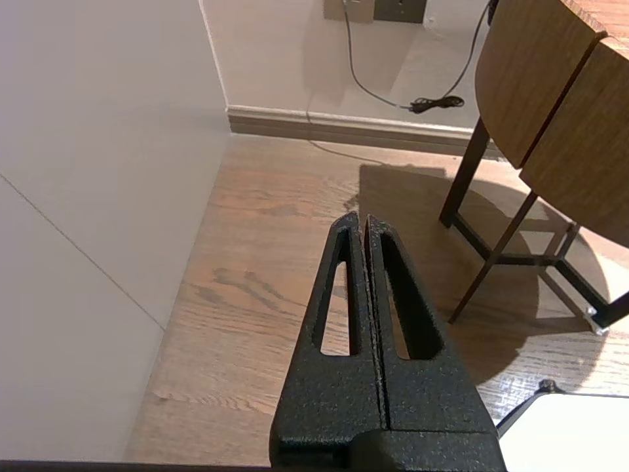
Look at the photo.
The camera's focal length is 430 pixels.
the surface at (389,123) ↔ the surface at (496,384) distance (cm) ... 65
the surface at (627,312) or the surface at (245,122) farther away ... surface at (245,122)
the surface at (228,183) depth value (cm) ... 111
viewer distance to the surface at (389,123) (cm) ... 107
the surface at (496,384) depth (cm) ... 80
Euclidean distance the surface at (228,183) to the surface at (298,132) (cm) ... 23
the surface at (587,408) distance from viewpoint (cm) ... 50
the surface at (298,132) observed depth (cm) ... 115
